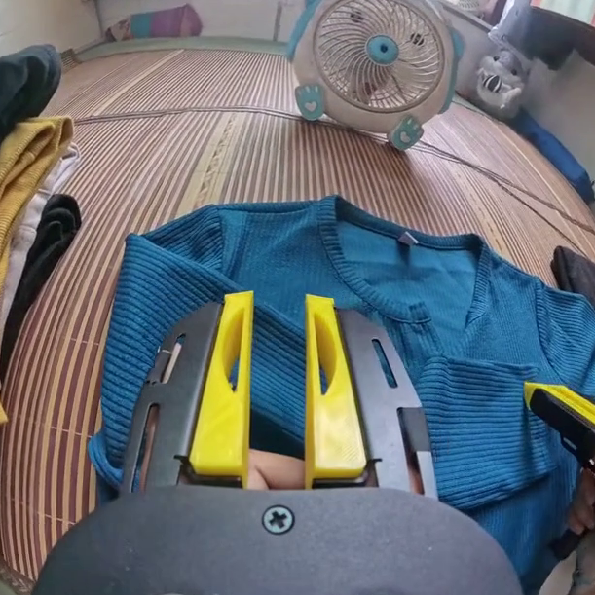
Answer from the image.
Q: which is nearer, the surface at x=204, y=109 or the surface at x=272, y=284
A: Looks like the surface at x=272, y=284.
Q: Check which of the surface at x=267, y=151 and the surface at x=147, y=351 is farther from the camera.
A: The surface at x=267, y=151 is more distant.
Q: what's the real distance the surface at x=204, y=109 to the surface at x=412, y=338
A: ~56.2 cm
